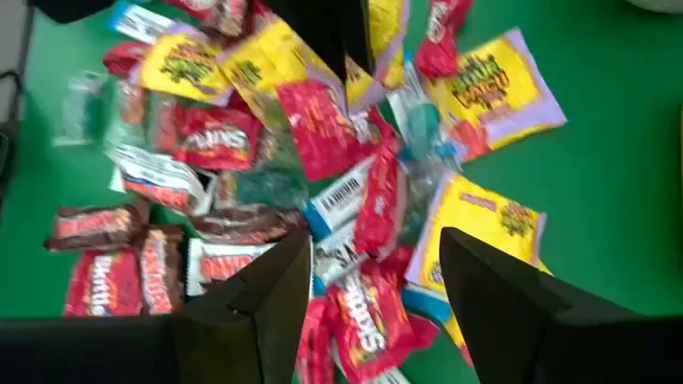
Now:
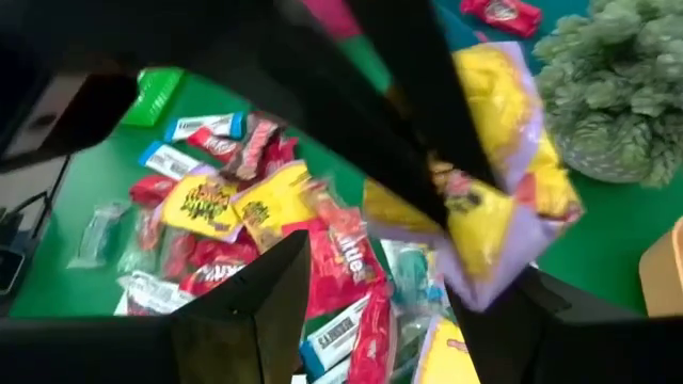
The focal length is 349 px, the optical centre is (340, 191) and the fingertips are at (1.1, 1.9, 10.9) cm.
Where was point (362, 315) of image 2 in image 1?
[368, 172]
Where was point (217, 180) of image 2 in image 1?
[197, 39]
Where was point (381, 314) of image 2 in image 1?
[389, 171]
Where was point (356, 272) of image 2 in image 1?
[361, 132]
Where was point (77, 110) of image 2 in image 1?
out of view
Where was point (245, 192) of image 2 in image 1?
[232, 51]
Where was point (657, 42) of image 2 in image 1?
out of view
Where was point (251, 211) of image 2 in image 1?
[240, 73]
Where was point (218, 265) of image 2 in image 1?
[209, 131]
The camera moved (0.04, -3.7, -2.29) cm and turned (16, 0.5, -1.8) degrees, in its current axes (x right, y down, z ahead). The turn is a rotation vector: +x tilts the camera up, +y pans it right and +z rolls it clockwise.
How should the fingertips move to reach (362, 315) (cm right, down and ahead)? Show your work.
Same point in image 1: (368, 172)
Lens distortion: small
With the camera's turn undone = (368, 172) rotated by (-16, -0.5, 1.8) degrees = (365, 272)
Shift in y = 272 − 315 = -43 px
Pixels from centre = 272 − 191 = 81 px
Depth = (focal length × move down − pixels from centre × move ahead) ÷ shift = (349 × (-3.7) − 81 × (-2.29)) ÷ (-43) = (-1291.3 − (-185.49)) ÷ (-43) = -1105.81 ÷ (-43) = 25.7 cm
Right of the camera = (x − centre x) × depth ÷ focal length = (362 − 340) × 25.7 ÷ 349 = 1.6 cm
Down from the camera = (y − centre y) × depth ÷ focal length = (315 − 191) × 25.7 ÷ 349 = 9.1 cm
Offset = (right, down, depth) − fingertips = (1.6, 9.1, 25.7) − (1.1, 1.9, 10.9) = (0.5, 7.2, 14.8) cm
Is that point where the fingertips would close? no
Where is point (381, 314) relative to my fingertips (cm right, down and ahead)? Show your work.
Same point in image 1: (389, 171)
Lens distortion: small
With the camera's turn undone = (389, 171) rotated by (-16, -0.5, 1.8) degrees = (386, 271)
Shift in y = 271 − 314 = -43 px
Pixels from centre = 271 − 191 = 80 px
Depth = (focal length × move down − pixels from centre × move ahead) ÷ shift = (349 × (-3.7) − 80 × (-2.29)) ÷ (-43) = (-1291.3 − (-183.2)) ÷ (-43) = -1108.1 ÷ (-43) = 25.8 cm
Right of the camera = (x − centre x) × depth ÷ focal length = (381 − 340) × 25.8 ÷ 349 = 3.0 cm
Down from the camera = (y − centre y) × depth ÷ focal length = (314 − 191) × 25.8 ÷ 349 = 9.1 cm
Offset = (right, down, depth) − fingertips = (3.0, 9.1, 25.8) − (1.1, 1.9, 10.9) = (1.9, 7.2, 14.9) cm
Is that point where the fingertips would close? no
